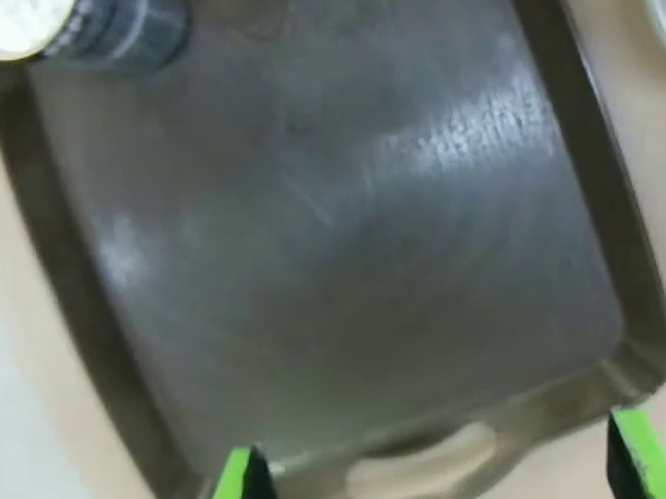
The nearer to the camera, of the surface at (665, 498) and the surface at (390, 263), is the surface at (665, 498).
The depth at the surface at (67, 74) is 29.8 cm.
The front-to-back separation from the surface at (539, 38) back to the surface at (160, 292) is 4.9 cm.
Relative to the camera, the surface at (33, 309) sits at a depth of 32.9 cm.
Straight-line distance, the surface at (539, 38) to the surface at (665, 498): 22.8 cm.
The distance from the camera to the surface at (158, 31) is 26.1 cm.
